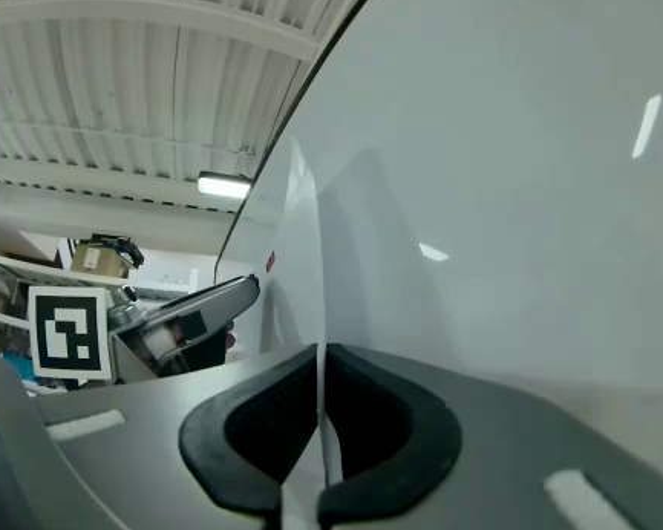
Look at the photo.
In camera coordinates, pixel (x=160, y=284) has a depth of 55.5 inches.
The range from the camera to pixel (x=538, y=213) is 2.5 inches.
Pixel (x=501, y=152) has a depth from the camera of 2.9 inches.
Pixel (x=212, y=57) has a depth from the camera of 36.0 inches.
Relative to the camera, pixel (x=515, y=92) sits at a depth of 2.5 inches.
